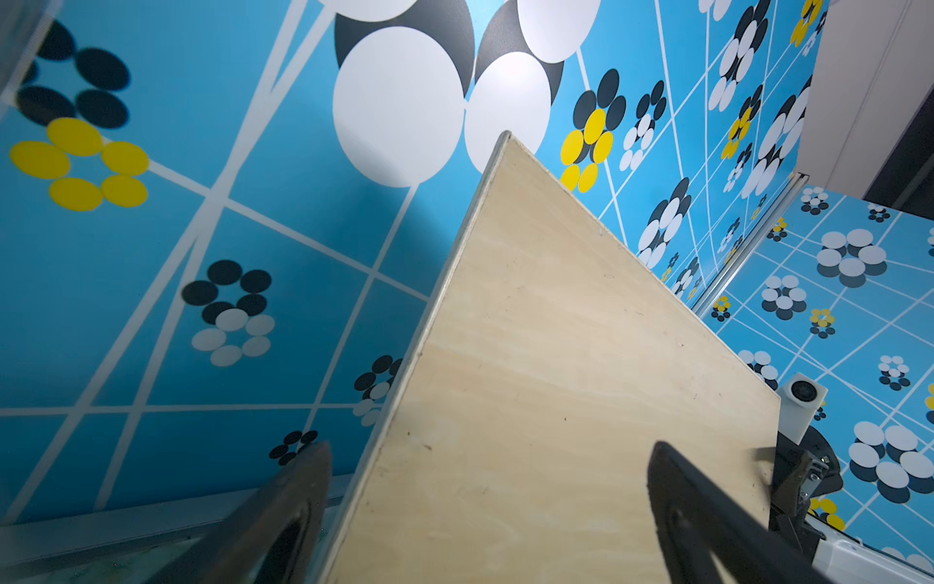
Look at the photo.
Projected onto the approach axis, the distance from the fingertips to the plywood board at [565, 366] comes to 7.9 cm.
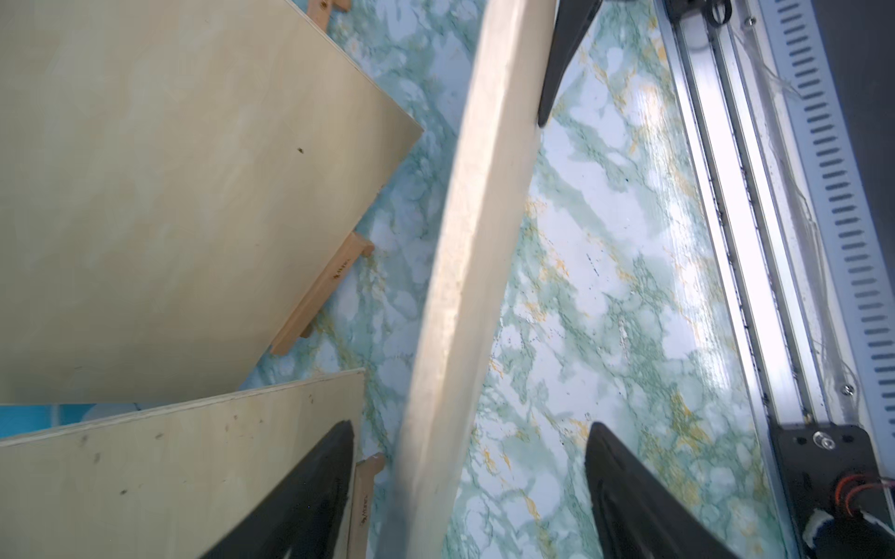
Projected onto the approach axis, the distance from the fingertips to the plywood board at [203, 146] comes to 22.9 cm.
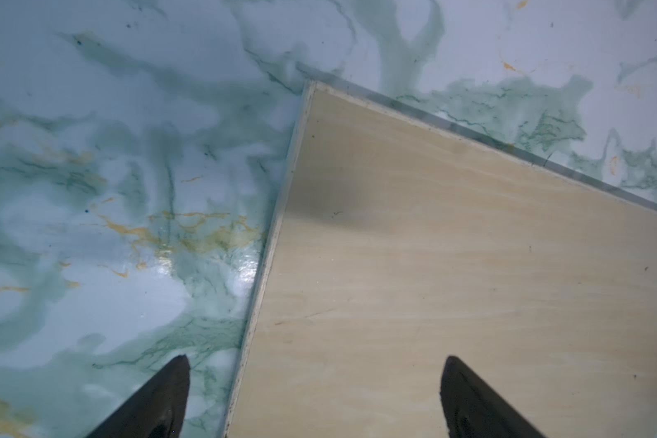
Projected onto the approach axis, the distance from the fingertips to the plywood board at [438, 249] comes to 6.9 cm.
